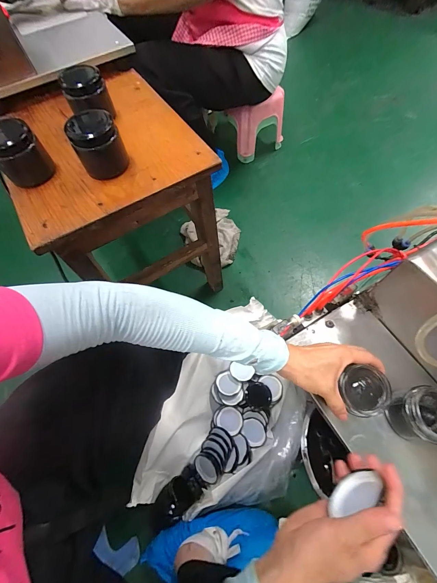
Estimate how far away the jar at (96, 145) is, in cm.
37.4
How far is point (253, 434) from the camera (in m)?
0.605
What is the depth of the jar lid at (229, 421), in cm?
63.5
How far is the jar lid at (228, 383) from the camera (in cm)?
65.2
